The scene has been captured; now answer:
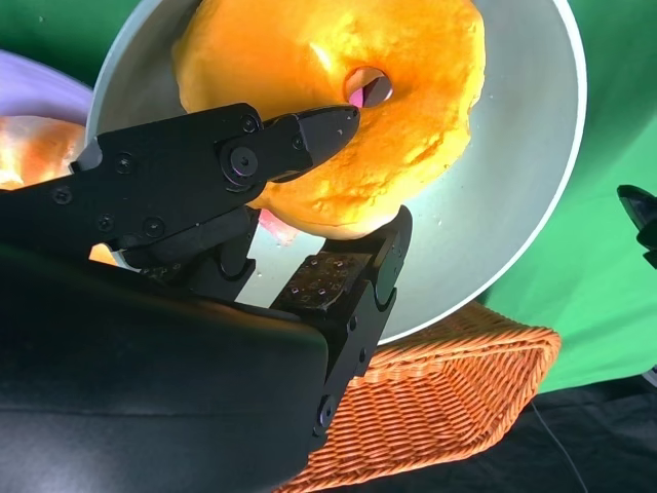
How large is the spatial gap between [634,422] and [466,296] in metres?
0.940

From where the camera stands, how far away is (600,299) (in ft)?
1.376

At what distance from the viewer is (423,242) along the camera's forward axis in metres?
0.251

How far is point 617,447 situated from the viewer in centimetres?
83.0

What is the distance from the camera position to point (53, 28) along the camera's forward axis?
177 mm

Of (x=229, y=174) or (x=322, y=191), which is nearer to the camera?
(x=229, y=174)

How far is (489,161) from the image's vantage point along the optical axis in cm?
21.5

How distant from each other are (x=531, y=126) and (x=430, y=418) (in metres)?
0.319

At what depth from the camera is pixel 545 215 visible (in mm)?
191

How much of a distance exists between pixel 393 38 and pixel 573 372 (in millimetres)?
543

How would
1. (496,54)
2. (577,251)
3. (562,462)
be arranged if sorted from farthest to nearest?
(562,462), (577,251), (496,54)

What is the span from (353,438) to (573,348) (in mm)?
288

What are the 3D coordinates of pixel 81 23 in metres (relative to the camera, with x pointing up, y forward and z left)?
(0.101, 0.178, 0.114)

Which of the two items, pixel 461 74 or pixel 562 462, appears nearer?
pixel 461 74

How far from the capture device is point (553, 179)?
0.598 ft

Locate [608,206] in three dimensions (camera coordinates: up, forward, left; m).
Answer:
(0.033, 0.335, -0.233)

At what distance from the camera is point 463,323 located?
297mm
